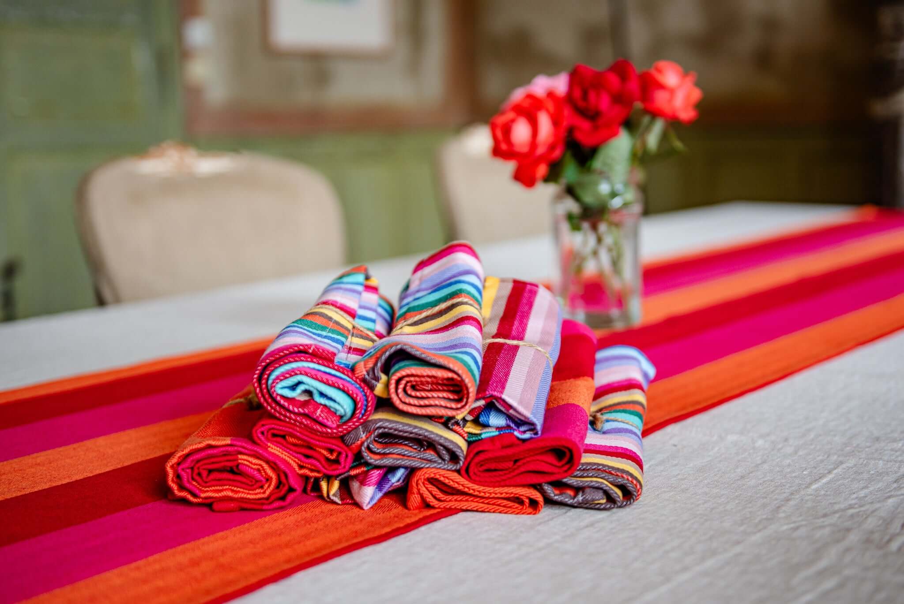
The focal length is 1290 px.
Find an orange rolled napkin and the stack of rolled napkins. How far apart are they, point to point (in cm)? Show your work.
Orange rolled napkin: pixel (232, 464), depth ≈ 104.9 cm
Stack of rolled napkins: pixel (427, 405), depth ≈ 103.4 cm
Gap in the image plane ≈ 16.6 cm
Depth gap = 104.9 - 103.4 = 1.5 cm
Distance = sqrt(gap in the image plane^2 + depth gap^2) = sqrt(16.6^2 + 1.5^2) = 16.7 cm
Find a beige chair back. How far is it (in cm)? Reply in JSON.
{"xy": [204, 221], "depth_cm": 215.3}
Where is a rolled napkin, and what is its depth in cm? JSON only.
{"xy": [432, 338], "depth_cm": 108.2}
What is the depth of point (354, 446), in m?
1.05
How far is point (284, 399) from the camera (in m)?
1.04
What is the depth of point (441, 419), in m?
1.04
